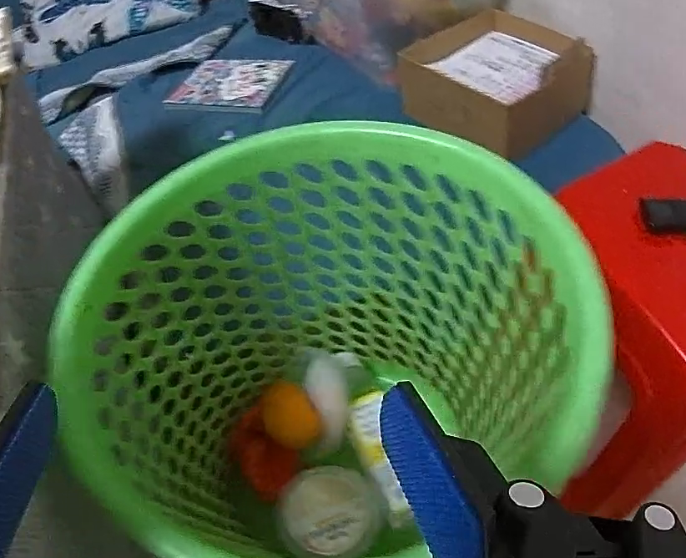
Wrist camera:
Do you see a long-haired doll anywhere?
No
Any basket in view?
Yes
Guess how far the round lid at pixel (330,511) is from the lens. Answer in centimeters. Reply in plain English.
The camera is separated from the round lid at pixel (330,511) by 33.2 cm.
